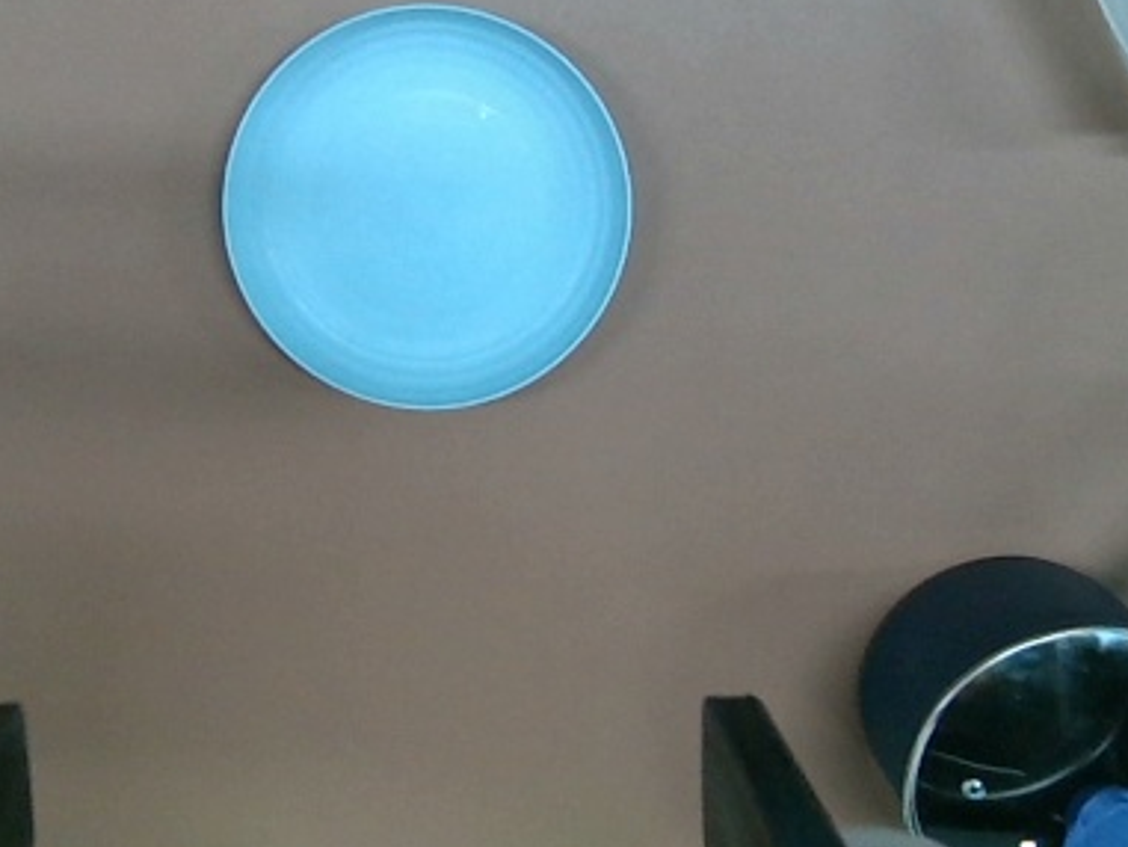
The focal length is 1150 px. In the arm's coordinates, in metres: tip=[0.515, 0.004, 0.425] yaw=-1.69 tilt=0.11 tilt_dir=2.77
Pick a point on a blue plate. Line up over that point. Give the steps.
Blue plate: at (427, 173)
Spot straight below the gripper: (438, 228)
Offset right in the image: about -0.005 m
Offset up in the image: about 0.028 m
Image right, in the arm's axes = (cos(yaw), sin(yaw)) = (cos(-1.69), sin(-1.69)) = (-0.119, -0.993)
Image up, in the arm's axes = (-sin(yaw), cos(yaw)) = (0.993, -0.119)
Move = offset right * image right + offset up * image up = -0.005 * (-0.119, -0.993) + 0.028 * (0.993, -0.119) = (0.028, 0.002) m
Target = tip + move = (0.515, 0.004) + (0.028, 0.002) = (0.543, 0.006) m
Length of the move = sqrt(0.028^2 + 0.002^2) = 0.028 m
Already lined up (within 0.02 m)? 0.028 >= 0.02, so no
